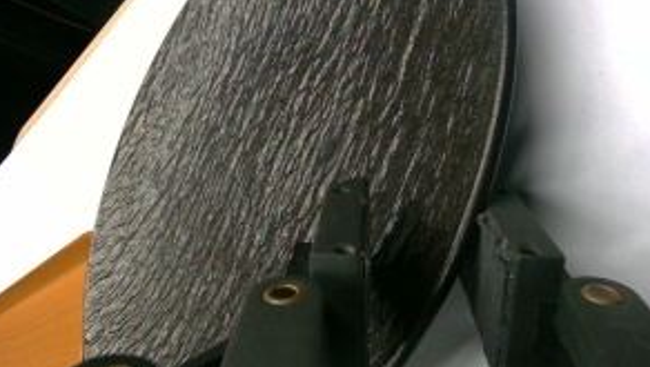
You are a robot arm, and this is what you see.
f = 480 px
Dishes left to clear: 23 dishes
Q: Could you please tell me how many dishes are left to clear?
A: 23 dishes
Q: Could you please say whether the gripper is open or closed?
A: Partly open, around the object's edge
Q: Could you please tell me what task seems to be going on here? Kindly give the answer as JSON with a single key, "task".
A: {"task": "gripping the edge of a dark, textured, rounded object"}
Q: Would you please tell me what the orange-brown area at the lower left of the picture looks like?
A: It looks like a flat, orange-brown surface, possibly wood.
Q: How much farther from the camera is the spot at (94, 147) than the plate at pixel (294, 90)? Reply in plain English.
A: The depth of the spot at (94, 147) exceeds that of the plate at pixel (294, 90) by 7.8 in.
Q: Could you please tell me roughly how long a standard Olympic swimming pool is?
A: 50 metres
